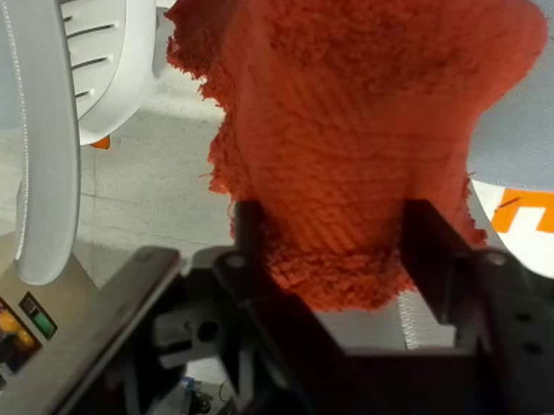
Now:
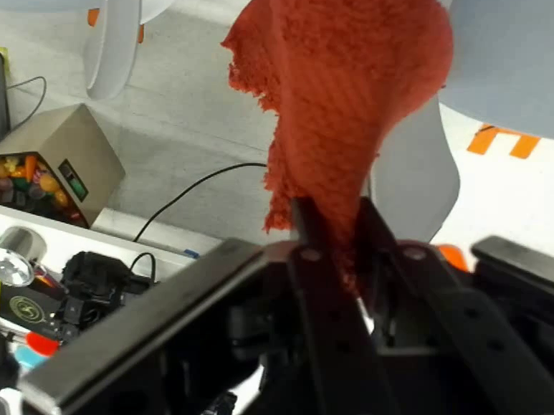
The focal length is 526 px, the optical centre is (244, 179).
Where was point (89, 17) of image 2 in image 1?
hidden
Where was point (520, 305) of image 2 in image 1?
on the gripper
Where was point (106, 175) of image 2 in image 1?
[78, 302]
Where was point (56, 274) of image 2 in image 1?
out of view
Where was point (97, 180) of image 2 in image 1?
[67, 311]
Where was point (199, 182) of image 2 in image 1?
hidden
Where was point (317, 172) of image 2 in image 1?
moved
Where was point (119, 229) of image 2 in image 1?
hidden
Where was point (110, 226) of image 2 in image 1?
hidden
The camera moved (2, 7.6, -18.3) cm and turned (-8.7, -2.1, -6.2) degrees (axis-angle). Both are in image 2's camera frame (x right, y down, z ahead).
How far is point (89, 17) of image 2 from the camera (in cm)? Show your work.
In image 1: hidden, so can't triangulate
Estimated depth ≈ 142.7 cm
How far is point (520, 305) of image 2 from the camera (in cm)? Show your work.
In image 1: it moves with the camera, so can't triangulate
Estimated depth ≈ 11.3 cm
